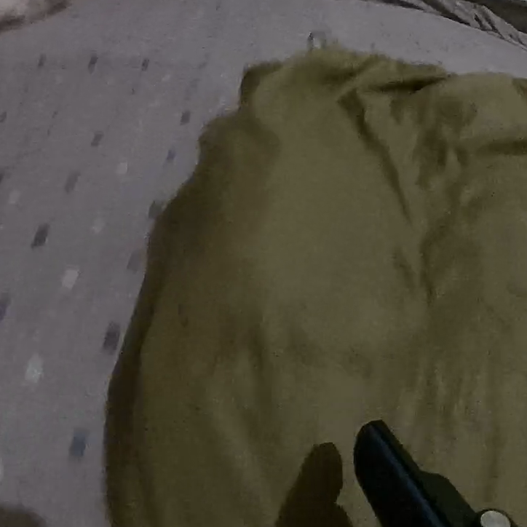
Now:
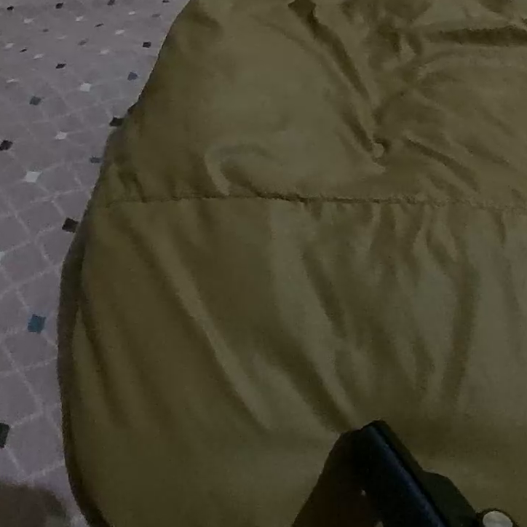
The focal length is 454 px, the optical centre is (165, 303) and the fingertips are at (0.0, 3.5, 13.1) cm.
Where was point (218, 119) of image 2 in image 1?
[268, 255]
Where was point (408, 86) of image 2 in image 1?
[453, 210]
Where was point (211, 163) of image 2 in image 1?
[263, 309]
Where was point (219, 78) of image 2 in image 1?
[272, 204]
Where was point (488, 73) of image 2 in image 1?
out of view
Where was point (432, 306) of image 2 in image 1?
[467, 467]
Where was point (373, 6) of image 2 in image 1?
[421, 107]
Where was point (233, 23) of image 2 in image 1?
[286, 136]
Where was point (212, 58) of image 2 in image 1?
[267, 180]
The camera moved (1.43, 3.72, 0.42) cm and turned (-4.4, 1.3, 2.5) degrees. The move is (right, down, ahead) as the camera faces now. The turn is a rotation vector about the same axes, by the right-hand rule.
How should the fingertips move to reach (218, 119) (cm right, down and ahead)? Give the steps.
Match in image 1: (268, 255)
Lens distortion: too large to triangulate
Estimated depth ≈ 15.4 cm
Right of the camera ≈ 1.9 cm
Down from the camera ≈ -6.7 cm
Offset = (right, down, depth) − fingertips = (1.9, -6.7, 15.4) − (0.0, 3.5, 13.1) = (1.9, -10.2, 2.3) cm
Between the fingers? no
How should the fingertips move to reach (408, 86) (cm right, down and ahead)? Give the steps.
Match in image 1: (453, 210)
Lens distortion: too large to triangulate
Estimated depth ≈ 16.1 cm
Right of the camera ≈ 10.7 cm
Down from the camera ≈ -9.6 cm
Offset = (right, down, depth) − fingertips = (10.7, -9.6, 16.1) − (0.0, 3.5, 13.1) = (10.7, -13.1, 3.0) cm
Between the fingers? no
